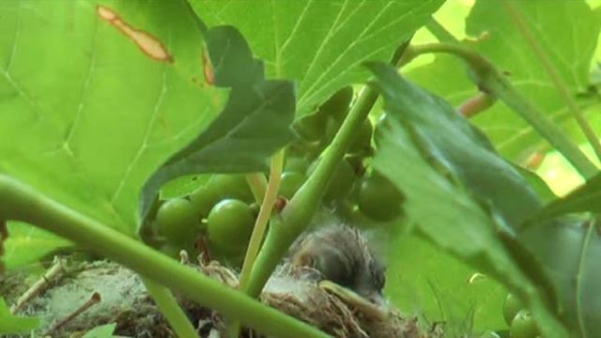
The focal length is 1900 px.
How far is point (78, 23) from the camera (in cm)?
45.3
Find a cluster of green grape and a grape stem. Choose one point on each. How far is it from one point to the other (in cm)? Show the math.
Cluster of green grape: at (240, 209), depth ≈ 52.9 cm
Grape stem: at (309, 192), depth ≈ 48.8 cm
Offset in the image plane ≈ 2.0 cm
Depth offset = 52.9 − 48.8 = 4.1 cm
Straight-line distance = √(offset in the image plane² + depth offset²) = √(2.0² + 4.1²) = 4.6 cm
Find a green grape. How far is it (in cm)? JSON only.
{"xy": [230, 225], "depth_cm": 52.5}
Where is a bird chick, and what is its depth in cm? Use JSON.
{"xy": [342, 260], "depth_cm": 55.1}
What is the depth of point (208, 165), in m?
0.445
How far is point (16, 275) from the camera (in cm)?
54.5
